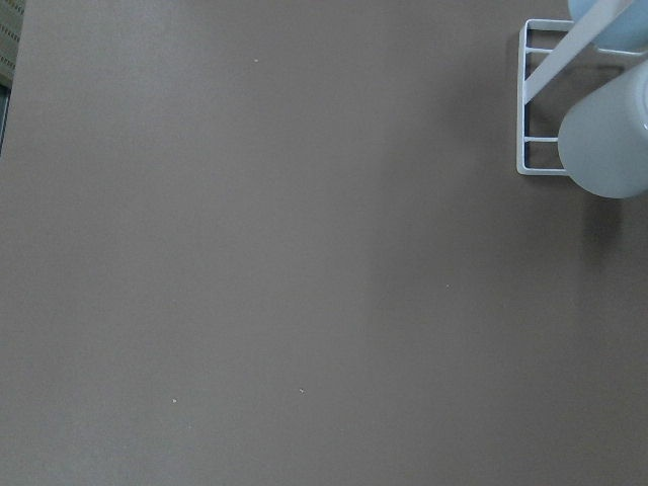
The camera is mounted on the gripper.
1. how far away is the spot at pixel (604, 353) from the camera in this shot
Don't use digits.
Thirty-eight centimetres
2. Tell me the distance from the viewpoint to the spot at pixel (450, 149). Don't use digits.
Forty centimetres
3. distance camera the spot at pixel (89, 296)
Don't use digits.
Forty centimetres
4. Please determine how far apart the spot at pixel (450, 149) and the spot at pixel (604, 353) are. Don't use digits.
Twenty-one centimetres
